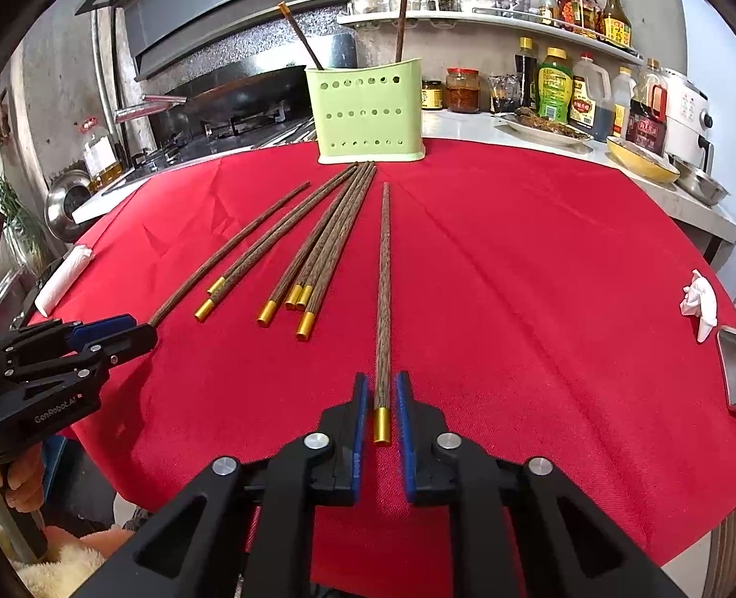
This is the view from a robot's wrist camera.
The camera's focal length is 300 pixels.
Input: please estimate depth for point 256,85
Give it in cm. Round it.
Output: 52
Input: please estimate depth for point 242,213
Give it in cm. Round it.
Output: 29
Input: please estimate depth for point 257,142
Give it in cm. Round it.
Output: 54
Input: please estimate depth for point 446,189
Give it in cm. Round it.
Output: 28
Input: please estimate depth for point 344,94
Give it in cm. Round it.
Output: 30
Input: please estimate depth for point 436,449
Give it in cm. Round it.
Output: 7
